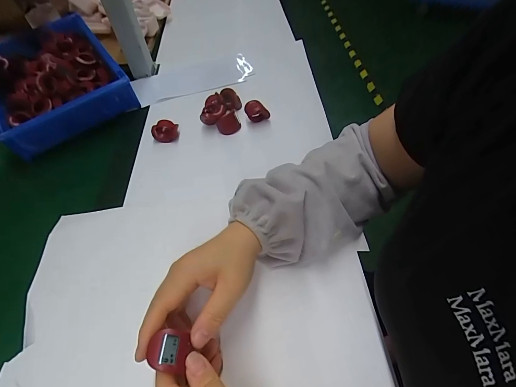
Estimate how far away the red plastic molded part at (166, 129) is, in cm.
47.4
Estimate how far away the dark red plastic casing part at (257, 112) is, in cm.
48.3
